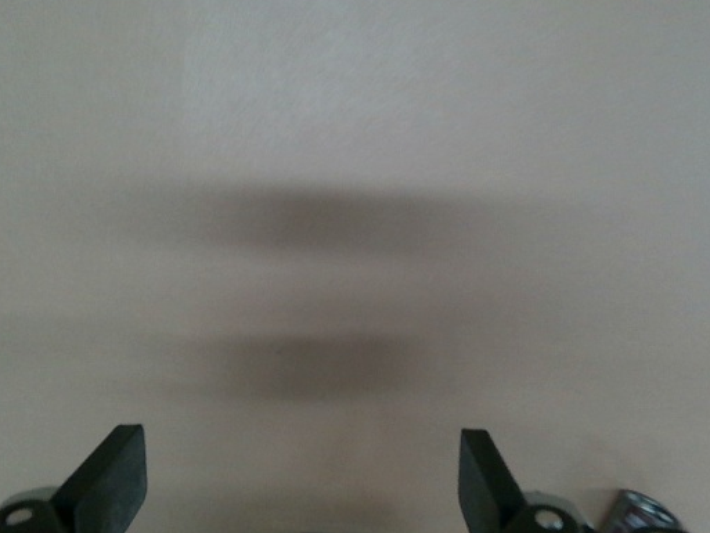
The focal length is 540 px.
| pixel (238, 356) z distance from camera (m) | 0.280 |
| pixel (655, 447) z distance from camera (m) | 0.304 |
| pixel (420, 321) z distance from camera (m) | 0.280 |
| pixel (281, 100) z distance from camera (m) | 0.251 |
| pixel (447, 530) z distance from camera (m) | 0.310 |
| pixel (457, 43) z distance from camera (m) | 0.248 |
